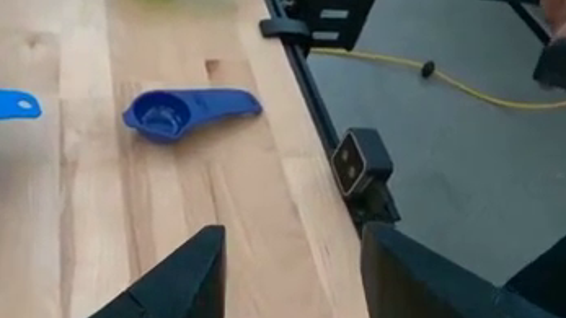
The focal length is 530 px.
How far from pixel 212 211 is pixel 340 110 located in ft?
4.656

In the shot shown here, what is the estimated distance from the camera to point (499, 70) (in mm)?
2170

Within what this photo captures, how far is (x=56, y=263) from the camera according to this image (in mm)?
360

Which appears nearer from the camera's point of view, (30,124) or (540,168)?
(30,124)

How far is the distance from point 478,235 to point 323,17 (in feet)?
3.275

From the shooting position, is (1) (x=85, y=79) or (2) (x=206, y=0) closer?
(1) (x=85, y=79)

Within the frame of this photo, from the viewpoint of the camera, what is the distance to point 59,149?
1.390ft

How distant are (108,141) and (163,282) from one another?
389 millimetres

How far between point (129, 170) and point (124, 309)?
37.4cm

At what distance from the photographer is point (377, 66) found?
2.012 m

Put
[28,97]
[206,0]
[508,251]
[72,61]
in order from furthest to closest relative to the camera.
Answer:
[508,251], [206,0], [72,61], [28,97]

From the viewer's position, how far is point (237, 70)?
53.7 cm

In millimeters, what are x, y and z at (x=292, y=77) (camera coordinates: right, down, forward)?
(9, -84, 551)

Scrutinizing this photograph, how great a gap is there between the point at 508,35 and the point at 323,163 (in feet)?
7.214

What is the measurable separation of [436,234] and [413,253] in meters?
1.522

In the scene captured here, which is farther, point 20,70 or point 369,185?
point 20,70

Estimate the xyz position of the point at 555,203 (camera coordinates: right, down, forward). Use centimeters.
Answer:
(86.7, 14.1, 174.0)

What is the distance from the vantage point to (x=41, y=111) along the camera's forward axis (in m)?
0.445

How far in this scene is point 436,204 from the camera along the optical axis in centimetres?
161.8

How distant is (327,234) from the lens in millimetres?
430

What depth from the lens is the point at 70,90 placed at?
18.45 inches

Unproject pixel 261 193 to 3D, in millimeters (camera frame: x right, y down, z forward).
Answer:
(-19, 29, 442)

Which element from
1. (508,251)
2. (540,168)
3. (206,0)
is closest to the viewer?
(206,0)
